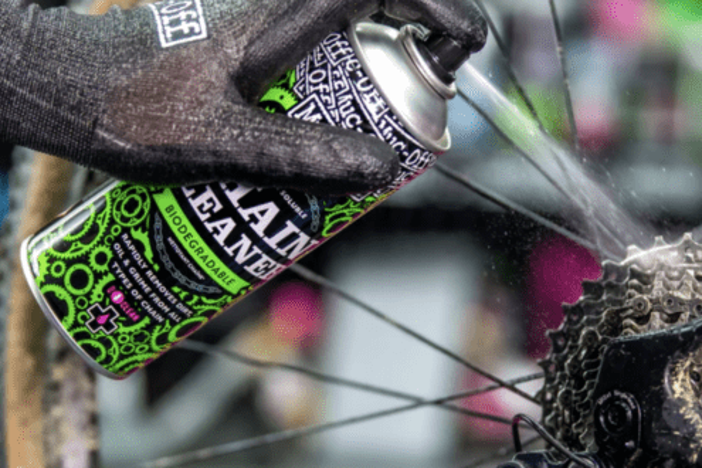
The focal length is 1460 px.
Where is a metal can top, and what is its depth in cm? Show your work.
Pixel: (406, 81)
Edges: (365, 21), (450, 146)
Apparent size = sqrt((450 - 365)^2 + (146 - 21)^2) = 151 px
Actual size: about 5.8 cm
Distance from the camera = focal length * actual size / apparent size = 1460 * 5.8 / 151 = 56.1 cm
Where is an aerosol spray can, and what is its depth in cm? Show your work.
Pixel: (234, 226)
Edges: (60, 328), (460, 47)
Apparent size = sqrt((460 - 60)^2 + (328 - 47)^2) = 489 px
Actual size: about 19.0 cm
Distance from the camera = focal length * actual size / apparent size = 1460 * 19.0 / 489 = 56.7 cm
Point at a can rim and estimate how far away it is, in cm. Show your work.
Pixel: (414, 68)
Edges: (365, 19), (443, 151)
Apparent size = sqrt((443 - 365)^2 + (151 - 19)^2) = 153 px
Actual size: about 5.9 cm
Distance from the camera = focal length * actual size / apparent size = 1460 * 5.9 / 153 = 56.3 cm
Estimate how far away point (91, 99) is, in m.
0.547
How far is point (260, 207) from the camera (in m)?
0.563
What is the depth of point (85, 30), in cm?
55.9
